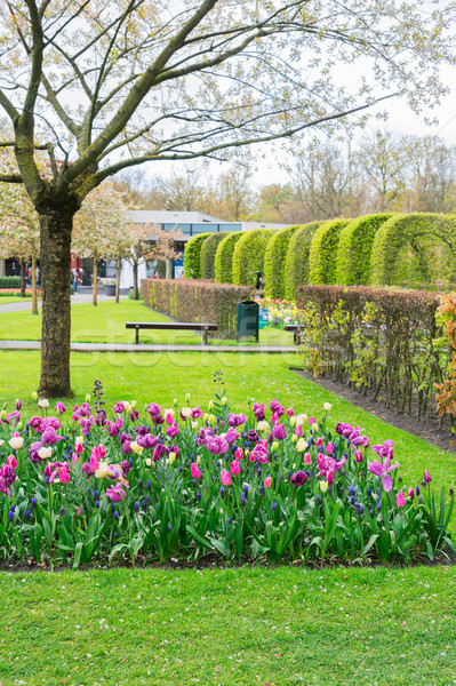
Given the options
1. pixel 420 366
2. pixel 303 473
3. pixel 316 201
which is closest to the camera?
pixel 303 473

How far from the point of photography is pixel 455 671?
236 cm

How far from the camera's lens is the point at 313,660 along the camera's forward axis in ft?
7.95

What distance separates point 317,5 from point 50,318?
473 centimetres

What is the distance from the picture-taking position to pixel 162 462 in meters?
3.52

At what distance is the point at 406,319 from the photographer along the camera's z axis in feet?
21.8

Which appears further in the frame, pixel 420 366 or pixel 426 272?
pixel 426 272

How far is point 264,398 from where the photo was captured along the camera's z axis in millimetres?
7520

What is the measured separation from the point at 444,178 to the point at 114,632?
1540 inches

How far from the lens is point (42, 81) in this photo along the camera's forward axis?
8141mm

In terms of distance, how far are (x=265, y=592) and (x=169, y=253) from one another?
36.3 metres

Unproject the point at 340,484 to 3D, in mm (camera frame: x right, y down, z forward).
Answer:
(707, 892, 3746)

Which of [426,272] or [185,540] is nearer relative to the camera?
[185,540]

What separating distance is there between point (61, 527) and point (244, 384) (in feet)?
17.7

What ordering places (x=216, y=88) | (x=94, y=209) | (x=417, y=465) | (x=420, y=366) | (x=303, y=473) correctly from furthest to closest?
(x=94, y=209) → (x=216, y=88) → (x=420, y=366) → (x=417, y=465) → (x=303, y=473)

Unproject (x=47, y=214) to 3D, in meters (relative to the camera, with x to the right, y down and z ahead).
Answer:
(-2.09, -1.49, 6.86)

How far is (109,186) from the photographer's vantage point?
89.7 ft

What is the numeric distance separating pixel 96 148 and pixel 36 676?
5.69m

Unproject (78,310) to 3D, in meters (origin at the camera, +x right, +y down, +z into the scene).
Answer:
(-6.13, -1.33, 24.30)

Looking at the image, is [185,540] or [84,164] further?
[84,164]

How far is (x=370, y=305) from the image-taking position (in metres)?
7.39

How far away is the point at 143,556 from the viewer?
330 cm

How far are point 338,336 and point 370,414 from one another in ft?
6.30
